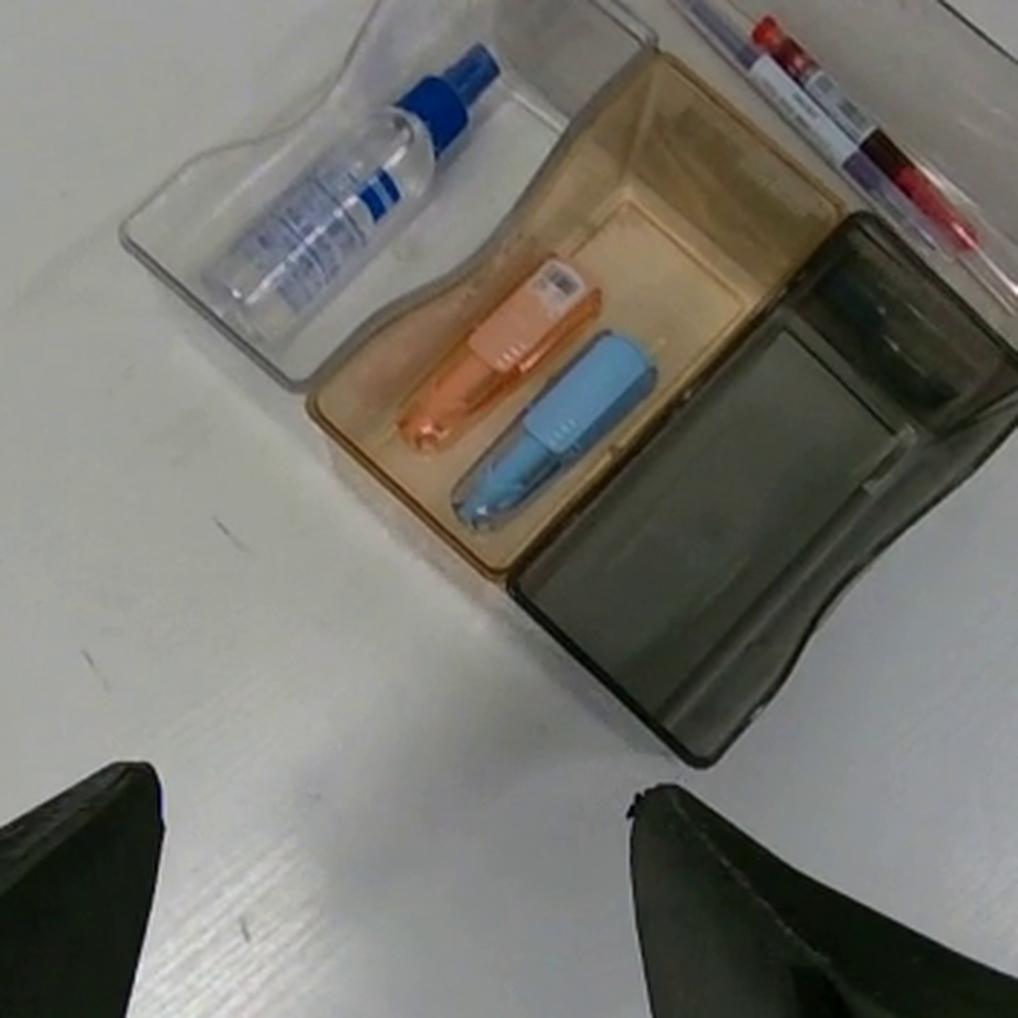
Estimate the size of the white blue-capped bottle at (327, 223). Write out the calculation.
Actual size ≈ 13.1 cm
Opposite edges: (230, 322), (494, 57)
Apparent size = sqrt((494 - 230)^2 + (322 - 57)^2) = 374 px
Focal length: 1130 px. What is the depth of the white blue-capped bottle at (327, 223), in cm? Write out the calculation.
Depth = focal length * actual size / apparent size = 1130 * 13.1 / 374 = 39.6 cm
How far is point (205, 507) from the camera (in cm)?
39.1
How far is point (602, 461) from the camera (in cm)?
39.5
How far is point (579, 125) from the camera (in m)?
0.341
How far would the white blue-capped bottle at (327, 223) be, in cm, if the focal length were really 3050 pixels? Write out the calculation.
Depth = focal length * actual size / apparent size = 3050 * 13.1 / 374 = 106.8 cm
